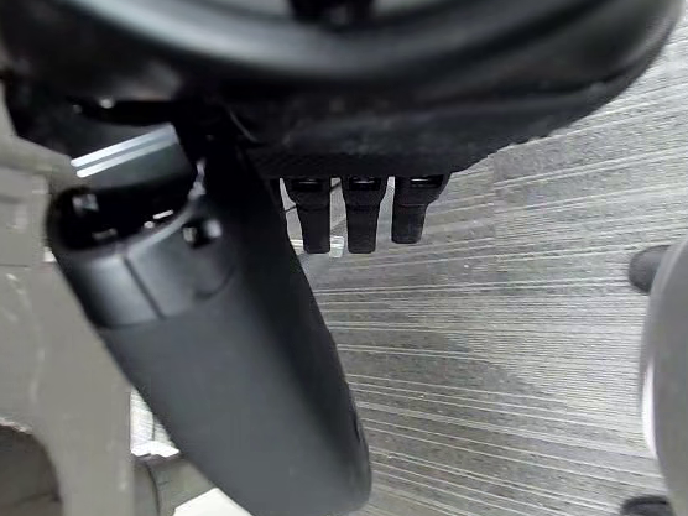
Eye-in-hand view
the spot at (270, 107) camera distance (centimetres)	5.0
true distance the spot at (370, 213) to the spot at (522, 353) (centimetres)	51.6
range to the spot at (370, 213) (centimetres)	14.9
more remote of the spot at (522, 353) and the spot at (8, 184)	spot at (522, 353)
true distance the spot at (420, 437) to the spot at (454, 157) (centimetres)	67.7
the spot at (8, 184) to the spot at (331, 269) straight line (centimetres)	64.3
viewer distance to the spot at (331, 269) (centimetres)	77.8
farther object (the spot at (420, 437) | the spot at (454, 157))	spot at (420, 437)
